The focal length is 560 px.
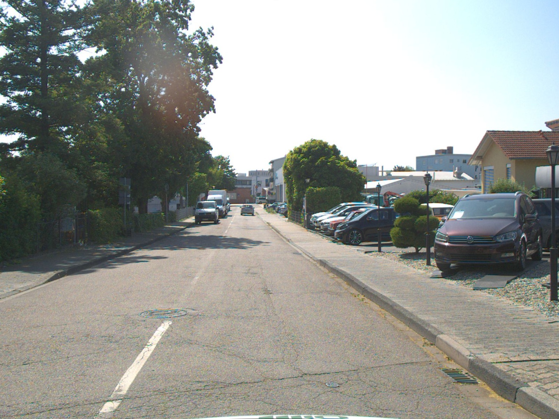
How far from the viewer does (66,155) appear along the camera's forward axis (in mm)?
22443

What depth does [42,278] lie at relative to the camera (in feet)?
41.0

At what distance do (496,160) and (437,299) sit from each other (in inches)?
1519

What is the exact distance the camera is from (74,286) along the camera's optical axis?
36.4 feet

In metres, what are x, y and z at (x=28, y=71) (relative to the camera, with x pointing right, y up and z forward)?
(-10.34, 5.41, 23.12)

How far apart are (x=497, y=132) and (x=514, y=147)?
254 cm

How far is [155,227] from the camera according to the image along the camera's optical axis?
39723 mm

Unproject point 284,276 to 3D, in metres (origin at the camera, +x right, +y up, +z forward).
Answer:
(0.13, -1.49, 13.27)

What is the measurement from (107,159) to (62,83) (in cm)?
601

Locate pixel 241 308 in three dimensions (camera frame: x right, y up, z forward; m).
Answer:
(-0.57, -1.44, 8.57)

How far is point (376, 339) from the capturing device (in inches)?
269

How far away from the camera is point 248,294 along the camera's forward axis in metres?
10.2

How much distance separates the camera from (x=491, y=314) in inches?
310

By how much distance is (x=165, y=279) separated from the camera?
12250 millimetres

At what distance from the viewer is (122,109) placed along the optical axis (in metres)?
30.4

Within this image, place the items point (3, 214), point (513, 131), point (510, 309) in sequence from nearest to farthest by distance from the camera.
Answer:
point (510, 309) < point (3, 214) < point (513, 131)

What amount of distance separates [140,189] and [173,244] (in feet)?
28.0

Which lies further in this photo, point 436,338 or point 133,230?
point 133,230

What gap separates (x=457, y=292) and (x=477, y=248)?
6.58ft

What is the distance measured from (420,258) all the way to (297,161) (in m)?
27.3

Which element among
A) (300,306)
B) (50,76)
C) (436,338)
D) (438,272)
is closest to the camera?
(436,338)

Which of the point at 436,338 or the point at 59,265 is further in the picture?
the point at 59,265
